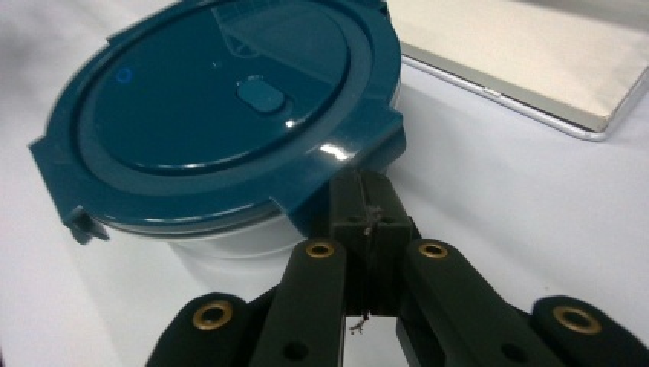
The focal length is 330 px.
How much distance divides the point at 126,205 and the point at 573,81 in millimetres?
214

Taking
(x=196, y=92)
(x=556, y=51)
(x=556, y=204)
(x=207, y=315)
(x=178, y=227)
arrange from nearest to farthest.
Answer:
(x=207, y=315), (x=178, y=227), (x=196, y=92), (x=556, y=204), (x=556, y=51)

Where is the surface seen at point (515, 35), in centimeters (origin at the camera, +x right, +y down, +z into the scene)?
(11.8, -9.1, 20.4)

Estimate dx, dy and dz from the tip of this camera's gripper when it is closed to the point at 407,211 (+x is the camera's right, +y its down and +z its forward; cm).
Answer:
(3.2, 0.8, 5.1)

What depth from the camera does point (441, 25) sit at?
223mm

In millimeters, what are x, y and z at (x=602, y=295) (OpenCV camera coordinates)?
(109, 44, 130)

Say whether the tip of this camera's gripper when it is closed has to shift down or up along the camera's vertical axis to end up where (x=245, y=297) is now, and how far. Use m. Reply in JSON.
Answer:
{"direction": "down", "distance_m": 0.045}

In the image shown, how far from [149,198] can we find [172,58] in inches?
3.45

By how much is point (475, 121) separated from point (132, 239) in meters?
0.202

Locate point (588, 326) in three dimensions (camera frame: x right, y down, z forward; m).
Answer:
(0.044, 0.024, 0.055)

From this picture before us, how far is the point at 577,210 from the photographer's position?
0.151 metres

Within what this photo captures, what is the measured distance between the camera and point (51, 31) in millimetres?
344

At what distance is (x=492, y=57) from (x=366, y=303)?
7.10 inches

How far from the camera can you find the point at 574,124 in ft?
0.565

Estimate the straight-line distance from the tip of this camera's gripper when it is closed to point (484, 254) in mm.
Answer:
75

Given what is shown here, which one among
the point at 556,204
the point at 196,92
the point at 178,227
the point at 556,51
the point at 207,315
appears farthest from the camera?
the point at 556,51

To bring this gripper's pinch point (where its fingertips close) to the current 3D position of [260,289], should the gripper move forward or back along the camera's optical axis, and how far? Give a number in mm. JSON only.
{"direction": "forward", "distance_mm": 38}

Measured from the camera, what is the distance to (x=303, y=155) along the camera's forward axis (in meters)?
0.093

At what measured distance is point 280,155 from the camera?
0.312ft

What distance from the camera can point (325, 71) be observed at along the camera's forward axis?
0.385 ft

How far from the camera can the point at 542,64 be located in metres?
0.186

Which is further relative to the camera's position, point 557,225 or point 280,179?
point 557,225

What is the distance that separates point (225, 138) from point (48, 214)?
17.0 centimetres

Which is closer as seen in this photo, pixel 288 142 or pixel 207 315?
pixel 207 315

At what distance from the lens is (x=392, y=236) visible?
74mm

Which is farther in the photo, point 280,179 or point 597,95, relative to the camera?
point 597,95
